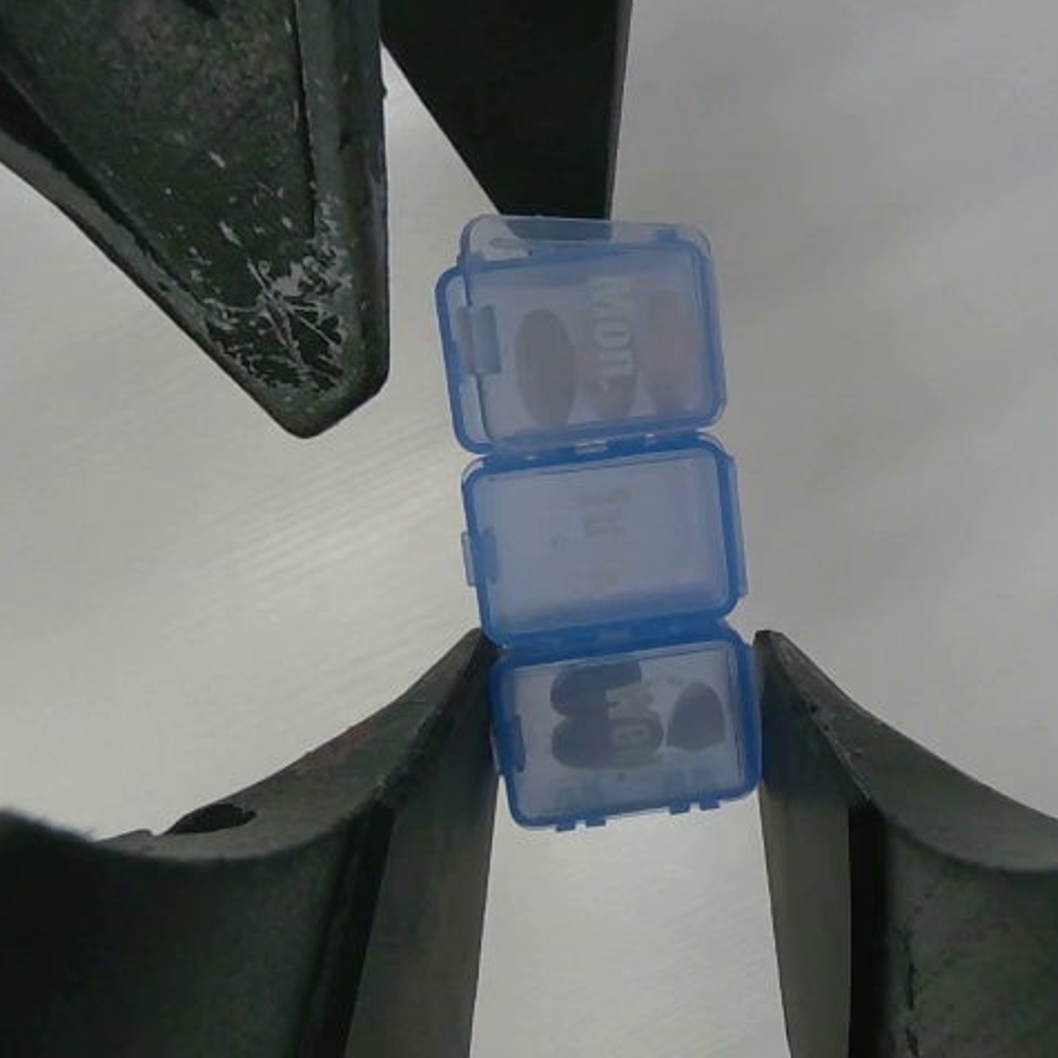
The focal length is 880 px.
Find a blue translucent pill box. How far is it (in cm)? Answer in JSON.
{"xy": [604, 566], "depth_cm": 12.5}
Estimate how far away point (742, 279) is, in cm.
31.7
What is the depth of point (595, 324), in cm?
12.2
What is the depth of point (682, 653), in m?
0.128
